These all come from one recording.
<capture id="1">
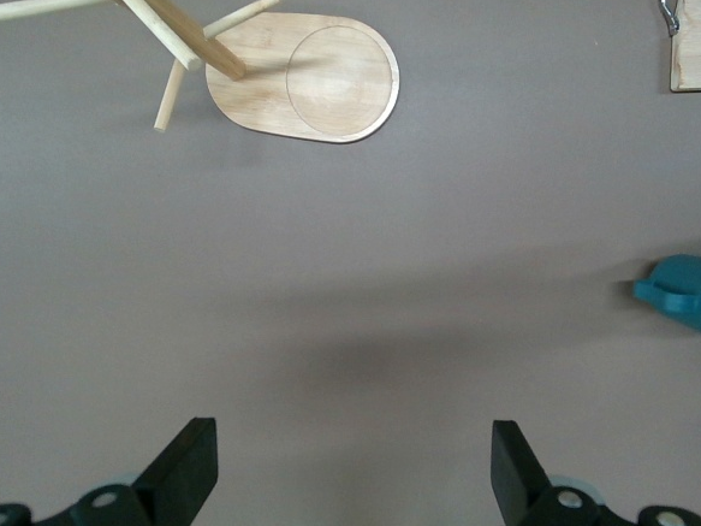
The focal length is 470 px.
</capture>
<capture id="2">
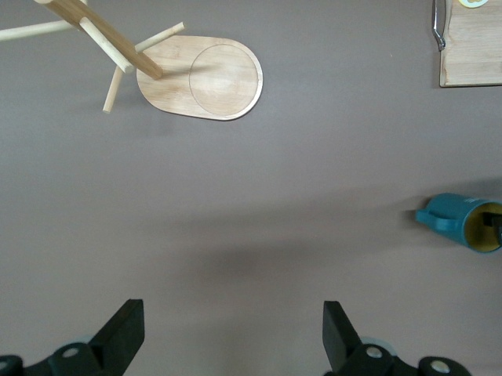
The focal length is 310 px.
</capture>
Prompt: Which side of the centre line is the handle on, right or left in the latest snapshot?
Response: right

